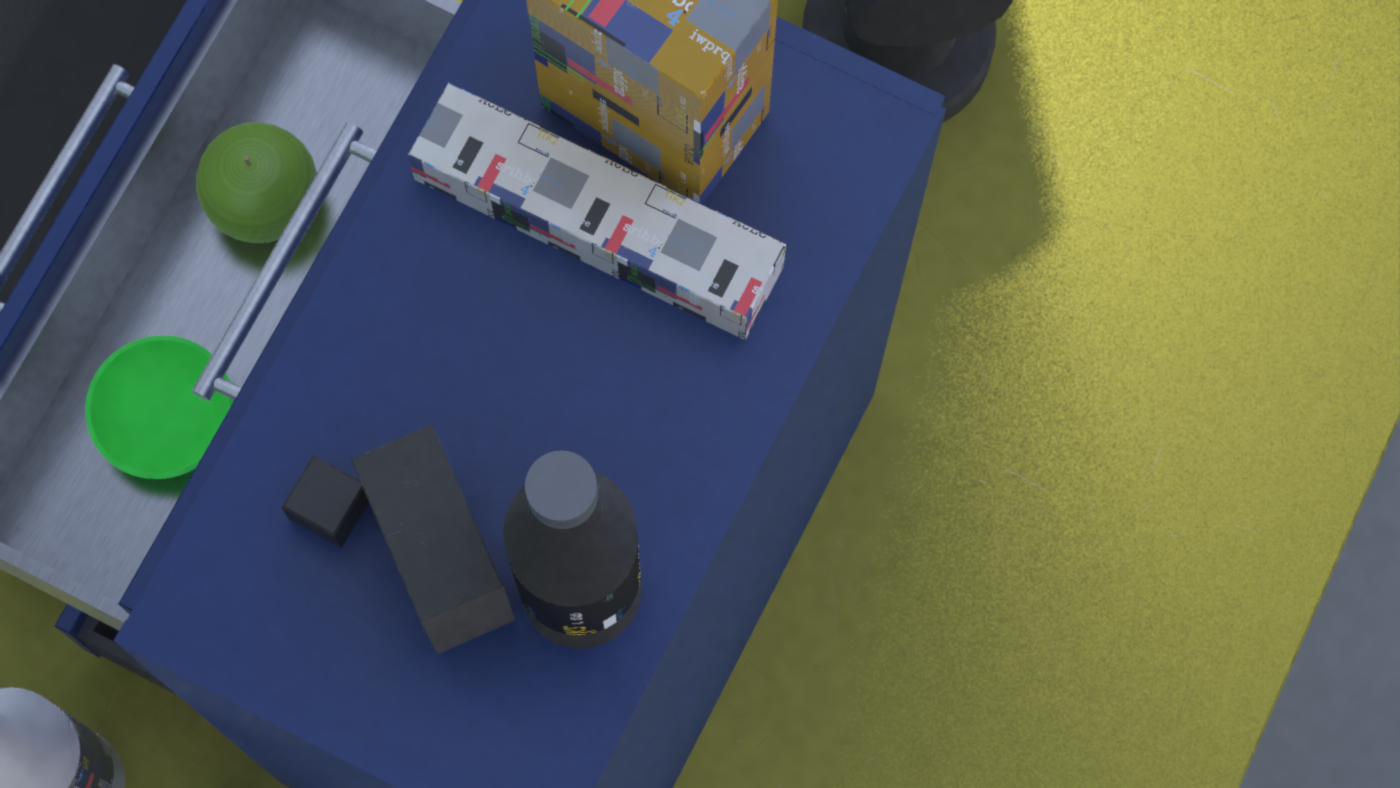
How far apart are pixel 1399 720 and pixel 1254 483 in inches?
29.95

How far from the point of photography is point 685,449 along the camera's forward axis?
4.625 feet

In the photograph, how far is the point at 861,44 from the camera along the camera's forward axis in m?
2.017

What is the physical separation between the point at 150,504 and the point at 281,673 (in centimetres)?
28.7

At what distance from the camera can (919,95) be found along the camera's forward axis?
1.458 m

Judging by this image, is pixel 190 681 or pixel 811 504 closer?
pixel 190 681

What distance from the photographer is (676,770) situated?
6.221 feet

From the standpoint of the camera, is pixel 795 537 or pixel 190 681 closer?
pixel 190 681

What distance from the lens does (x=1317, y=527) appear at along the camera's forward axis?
1.998 meters

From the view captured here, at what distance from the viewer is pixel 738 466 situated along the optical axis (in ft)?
4.618

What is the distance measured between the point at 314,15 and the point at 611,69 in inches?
17.06

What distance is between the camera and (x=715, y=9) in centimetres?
129.9

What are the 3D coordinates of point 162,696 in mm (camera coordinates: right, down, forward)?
(-378, 212, 1964)

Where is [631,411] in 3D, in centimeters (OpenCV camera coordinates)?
(-3.5, 0.9, 141.5)

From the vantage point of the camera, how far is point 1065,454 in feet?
6.598

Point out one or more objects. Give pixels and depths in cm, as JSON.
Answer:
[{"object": "box", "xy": [433, 539], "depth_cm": 130.6}]

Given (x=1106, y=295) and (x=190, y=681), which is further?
(x=1106, y=295)

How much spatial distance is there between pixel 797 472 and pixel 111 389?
1.335 ft
